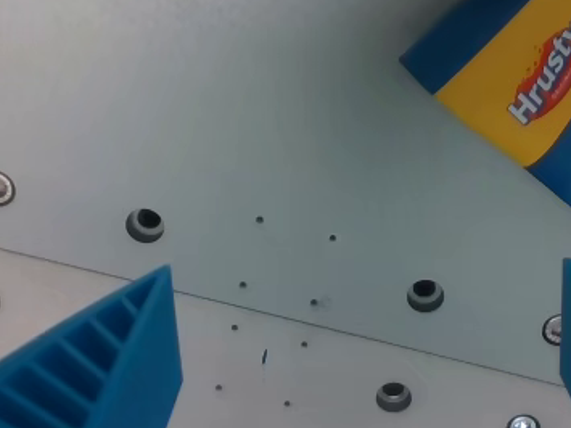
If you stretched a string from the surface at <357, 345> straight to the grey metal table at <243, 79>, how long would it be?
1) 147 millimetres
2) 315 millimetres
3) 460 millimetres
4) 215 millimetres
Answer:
1
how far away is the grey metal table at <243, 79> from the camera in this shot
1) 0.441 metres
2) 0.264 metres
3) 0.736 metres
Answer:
1
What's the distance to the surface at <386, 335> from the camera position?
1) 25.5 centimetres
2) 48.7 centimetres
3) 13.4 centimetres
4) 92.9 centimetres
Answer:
2
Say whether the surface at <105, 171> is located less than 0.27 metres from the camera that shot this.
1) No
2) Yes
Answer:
1
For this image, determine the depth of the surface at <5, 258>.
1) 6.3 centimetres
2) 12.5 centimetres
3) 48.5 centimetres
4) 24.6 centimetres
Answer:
3
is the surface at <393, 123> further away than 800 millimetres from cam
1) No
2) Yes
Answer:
1
